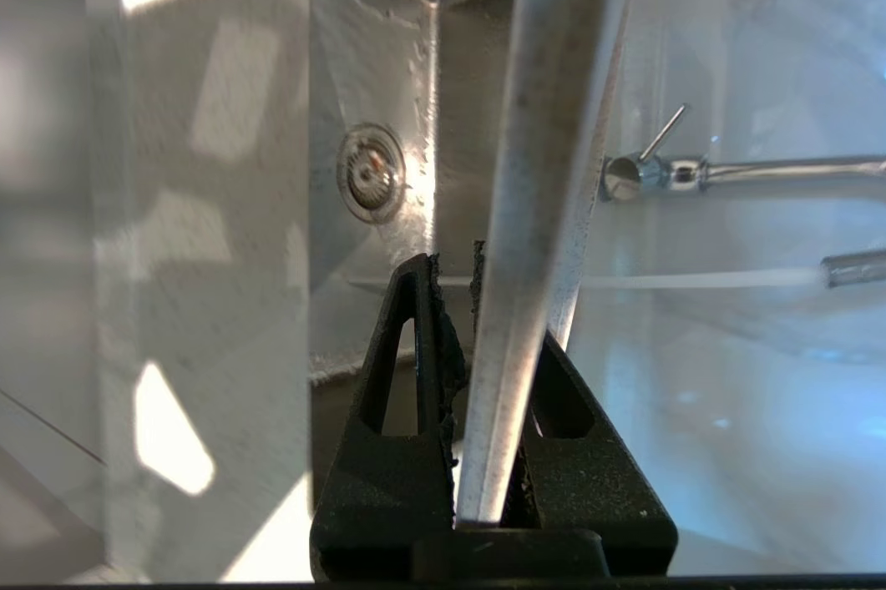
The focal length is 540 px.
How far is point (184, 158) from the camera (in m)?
0.239
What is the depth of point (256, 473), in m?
0.281
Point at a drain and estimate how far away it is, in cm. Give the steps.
Pixel: (371, 169)
Endpoints: (370, 123), (370, 222)
Size in pixels = 222 − 123 = 99 px
Physical size ≈ 11.5 cm
Distance from the camera = focal length × physical size / size in pixels = 540 × 11.5 / 99 = 62.7 cm
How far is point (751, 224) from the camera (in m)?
0.603
